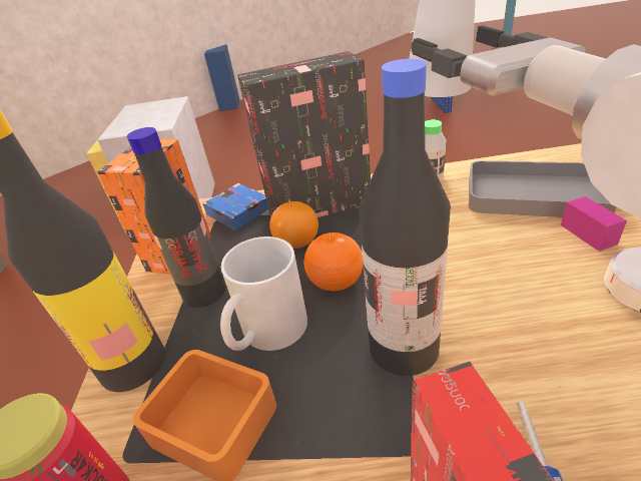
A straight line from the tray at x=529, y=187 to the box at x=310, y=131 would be 365 millimeters long.
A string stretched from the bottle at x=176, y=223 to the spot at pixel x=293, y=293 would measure 155 millimeters.
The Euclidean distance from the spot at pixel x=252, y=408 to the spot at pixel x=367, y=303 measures 145 millimeters.
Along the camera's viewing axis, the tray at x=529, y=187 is 686 millimeters out.
